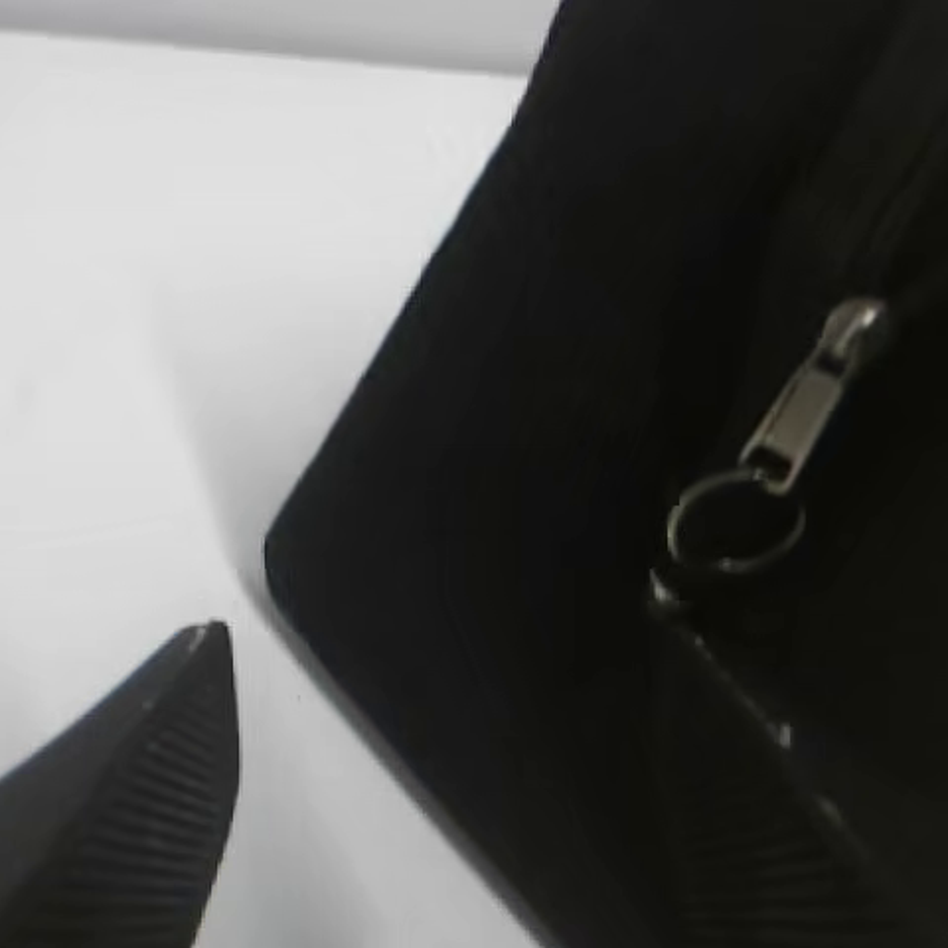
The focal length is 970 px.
Suppose you drive the end effector forward by 2 in. Would you still come up short of the zipper at (783, 445)?
Yes

is it lined up with the zipper at (783, 445) within 0.98 in or not
No

